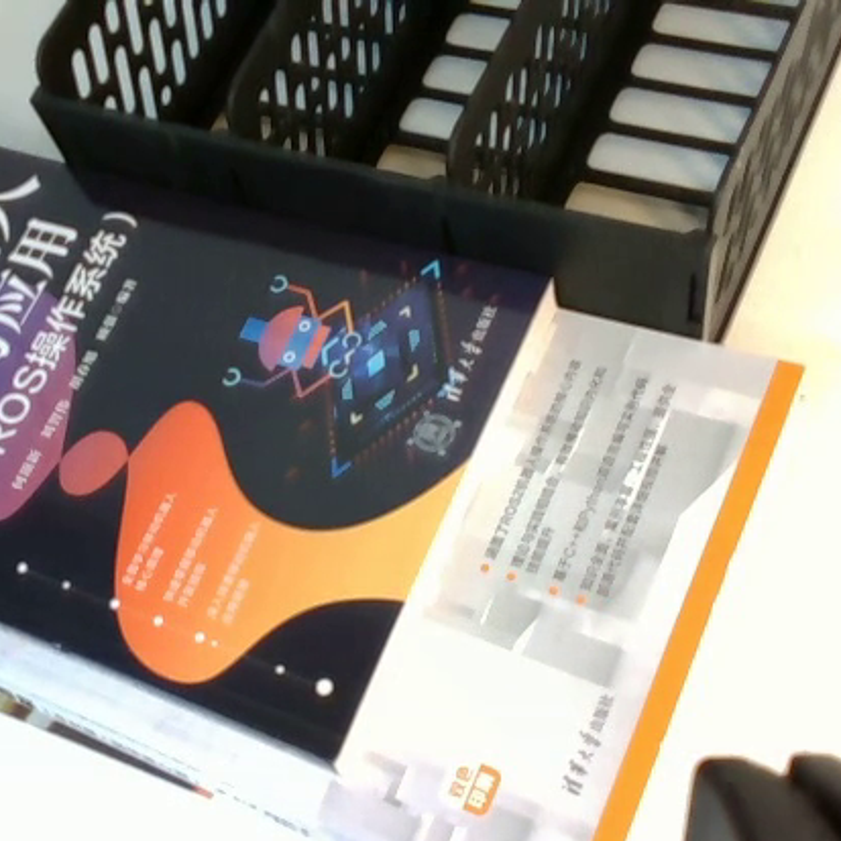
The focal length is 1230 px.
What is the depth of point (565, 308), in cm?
41.8
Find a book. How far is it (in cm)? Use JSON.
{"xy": [351, 530], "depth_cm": 38.4}
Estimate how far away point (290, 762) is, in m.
0.377
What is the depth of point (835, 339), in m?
0.439
